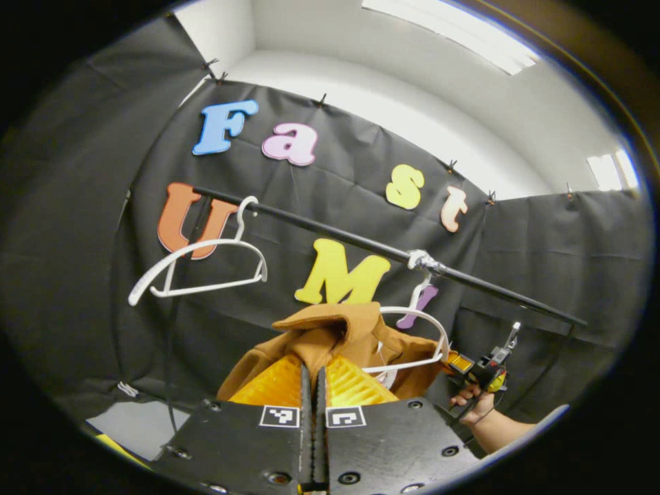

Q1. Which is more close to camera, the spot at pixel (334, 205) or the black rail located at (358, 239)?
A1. the black rail located at (358, 239)

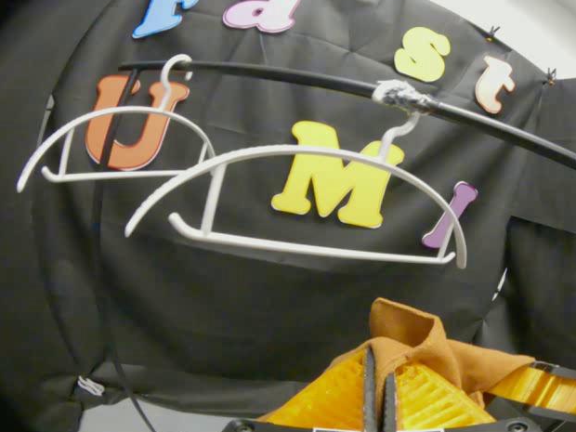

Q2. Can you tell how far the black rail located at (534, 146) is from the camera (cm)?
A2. 19.2 centimetres

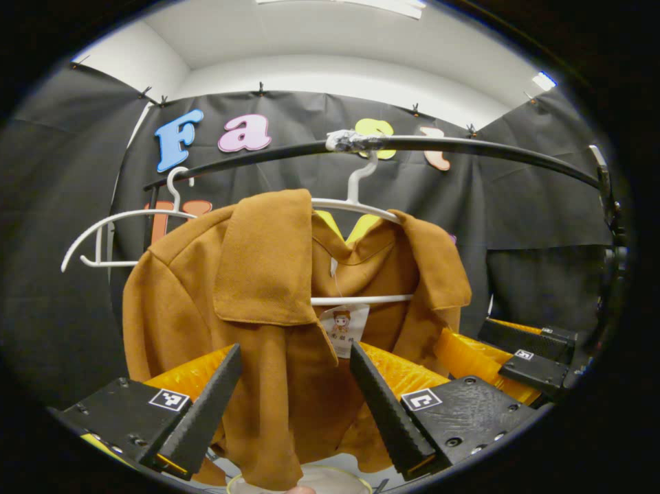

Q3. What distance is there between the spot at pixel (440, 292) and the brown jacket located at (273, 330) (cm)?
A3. 14.2 centimetres

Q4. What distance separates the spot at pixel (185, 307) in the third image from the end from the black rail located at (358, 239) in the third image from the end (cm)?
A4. 73.3 centimetres

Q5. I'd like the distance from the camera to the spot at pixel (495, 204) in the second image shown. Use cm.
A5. 84.0 centimetres

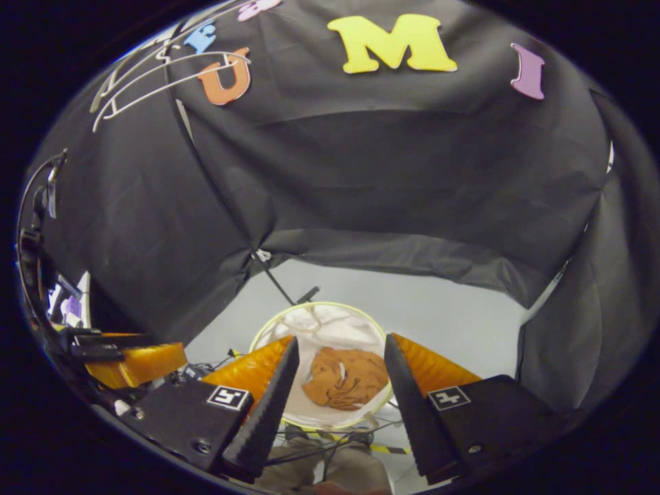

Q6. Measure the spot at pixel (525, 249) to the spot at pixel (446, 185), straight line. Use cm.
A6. 60.2 centimetres

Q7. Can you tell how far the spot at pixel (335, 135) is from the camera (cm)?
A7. 68.9 centimetres

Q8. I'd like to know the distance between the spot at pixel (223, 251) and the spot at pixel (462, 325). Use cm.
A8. 138.7 centimetres

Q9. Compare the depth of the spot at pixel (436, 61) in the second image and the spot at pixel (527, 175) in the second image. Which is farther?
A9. the spot at pixel (527, 175) in the second image

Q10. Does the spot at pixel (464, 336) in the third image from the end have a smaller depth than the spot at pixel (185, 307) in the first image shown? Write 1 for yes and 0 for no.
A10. 0

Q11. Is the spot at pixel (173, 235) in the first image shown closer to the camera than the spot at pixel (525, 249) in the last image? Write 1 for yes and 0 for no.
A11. 1

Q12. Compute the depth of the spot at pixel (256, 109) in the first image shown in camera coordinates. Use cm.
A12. 72.8 centimetres

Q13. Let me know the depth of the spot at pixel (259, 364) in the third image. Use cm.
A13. 13.0 centimetres

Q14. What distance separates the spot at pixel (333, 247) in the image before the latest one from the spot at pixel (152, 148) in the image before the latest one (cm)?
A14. 101.2 centimetres

